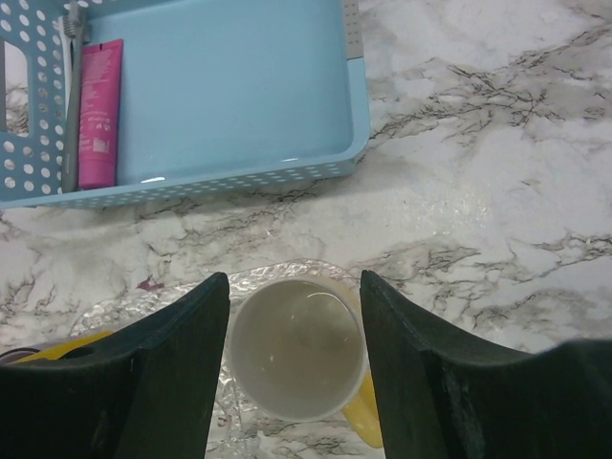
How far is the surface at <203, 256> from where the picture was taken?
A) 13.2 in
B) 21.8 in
A)
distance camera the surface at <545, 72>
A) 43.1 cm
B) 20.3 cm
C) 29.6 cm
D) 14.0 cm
C)
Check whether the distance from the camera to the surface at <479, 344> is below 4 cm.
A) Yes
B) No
B)
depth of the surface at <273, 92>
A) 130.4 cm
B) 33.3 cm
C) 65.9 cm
B)
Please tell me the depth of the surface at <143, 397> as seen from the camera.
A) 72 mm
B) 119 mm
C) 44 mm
A)
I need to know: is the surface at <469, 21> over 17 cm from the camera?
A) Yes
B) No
A)
